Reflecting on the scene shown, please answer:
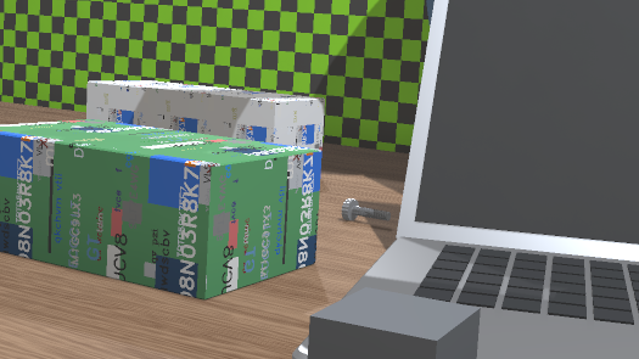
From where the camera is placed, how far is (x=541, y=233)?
0.53 m

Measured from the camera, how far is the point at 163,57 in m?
1.18

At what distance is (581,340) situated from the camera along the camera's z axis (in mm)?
373

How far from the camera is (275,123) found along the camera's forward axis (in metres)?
0.75

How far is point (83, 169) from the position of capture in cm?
47.5

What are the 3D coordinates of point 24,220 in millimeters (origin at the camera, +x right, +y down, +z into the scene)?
(-147, 20, 499)

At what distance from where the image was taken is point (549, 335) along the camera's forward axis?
0.38 m

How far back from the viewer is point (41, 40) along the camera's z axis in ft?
4.20

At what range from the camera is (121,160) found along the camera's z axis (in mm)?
461

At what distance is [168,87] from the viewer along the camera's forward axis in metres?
0.83
